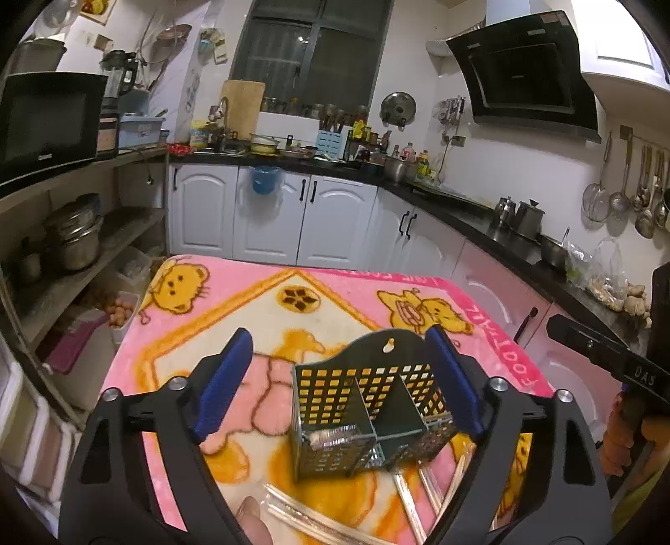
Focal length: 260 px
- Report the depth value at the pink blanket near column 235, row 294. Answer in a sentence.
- The depth is 488 millimeters.
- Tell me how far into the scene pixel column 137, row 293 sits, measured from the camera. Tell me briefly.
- About 908 millimeters from the camera.
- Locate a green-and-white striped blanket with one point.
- I can't see the green-and-white striped blanket here.
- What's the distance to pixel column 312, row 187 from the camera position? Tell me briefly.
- Approximately 1436 millimeters.
